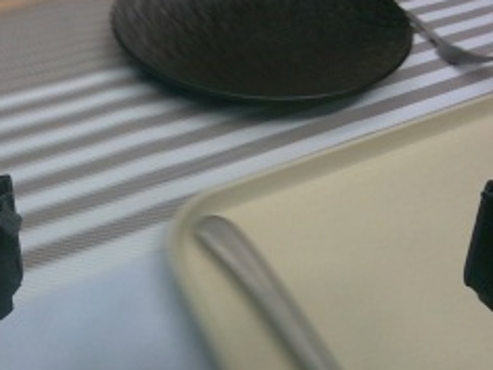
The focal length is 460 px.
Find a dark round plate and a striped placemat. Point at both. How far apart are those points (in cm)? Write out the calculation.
Dark round plate: pixel (260, 28), depth ≈ 33.5 cm
Striped placemat: pixel (109, 149), depth ≈ 25.3 cm
Offset across the image ≈ 13.4 cm
Depth offset = 33.5 − 25.3 = 8.2 cm
Straight-line distance = √(offset across the image² + depth offset²) = √(13.4² + 8.2²) = 15.7 cm
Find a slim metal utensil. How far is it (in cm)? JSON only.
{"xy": [224, 239], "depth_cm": 20.4}
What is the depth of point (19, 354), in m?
0.174
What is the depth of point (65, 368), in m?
0.170
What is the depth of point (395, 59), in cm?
28.0
